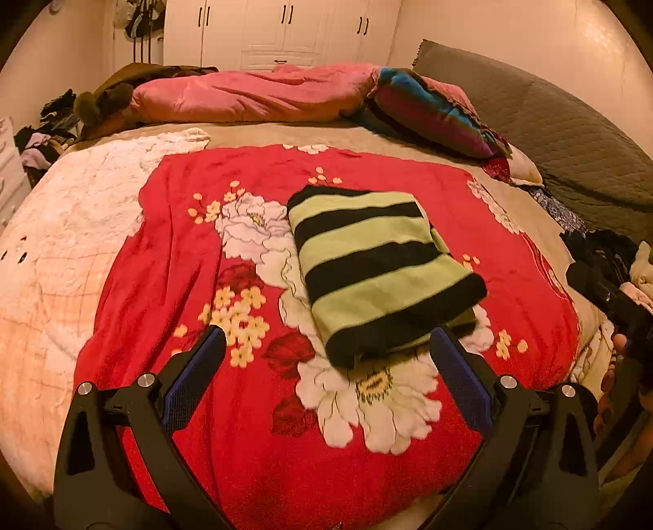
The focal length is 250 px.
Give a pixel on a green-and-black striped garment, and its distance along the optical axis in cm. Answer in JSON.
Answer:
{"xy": [379, 265], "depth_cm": 27.4}

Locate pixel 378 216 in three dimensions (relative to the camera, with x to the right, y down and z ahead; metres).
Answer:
(0.069, -0.057, 0.323)

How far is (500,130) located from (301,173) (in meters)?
1.332

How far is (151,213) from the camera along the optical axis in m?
0.318

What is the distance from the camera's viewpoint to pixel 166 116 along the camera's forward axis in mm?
655

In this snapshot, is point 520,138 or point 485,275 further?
point 520,138

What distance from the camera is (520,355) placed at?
0.839 ft

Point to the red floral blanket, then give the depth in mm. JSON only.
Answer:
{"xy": [212, 261], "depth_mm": 312}

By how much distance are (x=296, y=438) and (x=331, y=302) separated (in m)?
0.142

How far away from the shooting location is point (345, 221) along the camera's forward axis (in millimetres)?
318

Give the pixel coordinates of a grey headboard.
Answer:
[550, 135]

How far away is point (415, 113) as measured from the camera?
690mm

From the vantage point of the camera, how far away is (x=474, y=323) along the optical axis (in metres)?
0.282

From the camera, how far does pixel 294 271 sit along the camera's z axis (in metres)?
0.329

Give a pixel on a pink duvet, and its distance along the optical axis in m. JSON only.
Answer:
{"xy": [253, 94], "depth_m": 0.668}

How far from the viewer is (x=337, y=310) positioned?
9.83 inches

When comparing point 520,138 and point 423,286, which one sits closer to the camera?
point 423,286

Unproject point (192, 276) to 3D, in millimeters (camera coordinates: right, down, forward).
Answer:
(-167, 21, 284)

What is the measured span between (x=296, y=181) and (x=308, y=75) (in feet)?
1.854

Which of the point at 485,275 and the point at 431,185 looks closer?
the point at 485,275

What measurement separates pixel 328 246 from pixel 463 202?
0.435m
